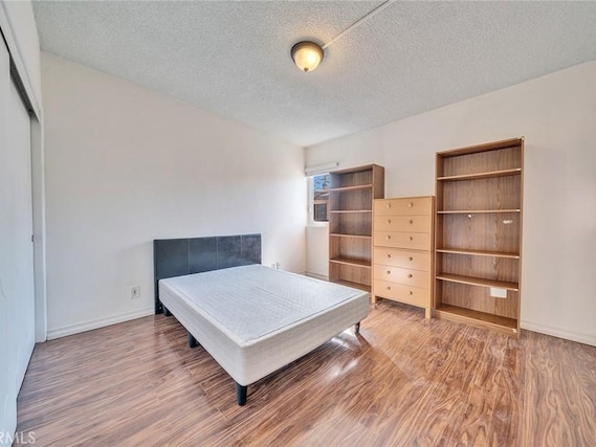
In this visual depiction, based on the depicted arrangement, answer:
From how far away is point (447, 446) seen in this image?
1.15 metres

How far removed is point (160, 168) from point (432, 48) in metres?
2.87

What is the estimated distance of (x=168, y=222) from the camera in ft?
9.25

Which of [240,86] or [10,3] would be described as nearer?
[10,3]

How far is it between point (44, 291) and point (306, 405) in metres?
2.36

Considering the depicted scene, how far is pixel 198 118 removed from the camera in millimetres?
3035

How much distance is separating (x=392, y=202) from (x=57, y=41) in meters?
3.48

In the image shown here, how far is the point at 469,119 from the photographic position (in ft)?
8.73

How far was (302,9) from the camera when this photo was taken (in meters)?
1.61

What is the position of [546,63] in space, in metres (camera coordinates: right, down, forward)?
(2.16, -1.40, 2.05)

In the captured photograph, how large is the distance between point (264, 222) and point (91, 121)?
2.30 meters

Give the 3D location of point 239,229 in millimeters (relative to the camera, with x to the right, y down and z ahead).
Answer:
(-851, 89, 3512)

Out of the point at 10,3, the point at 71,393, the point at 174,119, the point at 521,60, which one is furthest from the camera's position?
the point at 174,119

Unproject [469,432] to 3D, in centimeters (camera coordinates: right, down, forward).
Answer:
(88, 108, 122)

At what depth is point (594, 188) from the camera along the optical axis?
2012mm

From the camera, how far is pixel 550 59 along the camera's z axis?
6.57ft

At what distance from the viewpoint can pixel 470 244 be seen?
8.66ft

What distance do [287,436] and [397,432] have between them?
1.86ft

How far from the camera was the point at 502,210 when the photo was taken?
224 cm

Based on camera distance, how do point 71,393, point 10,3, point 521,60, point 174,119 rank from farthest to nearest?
point 174,119 > point 521,60 > point 71,393 > point 10,3

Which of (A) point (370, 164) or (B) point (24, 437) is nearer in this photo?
(B) point (24, 437)

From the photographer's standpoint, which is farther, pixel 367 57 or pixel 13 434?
pixel 367 57

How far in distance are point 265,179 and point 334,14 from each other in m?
2.44
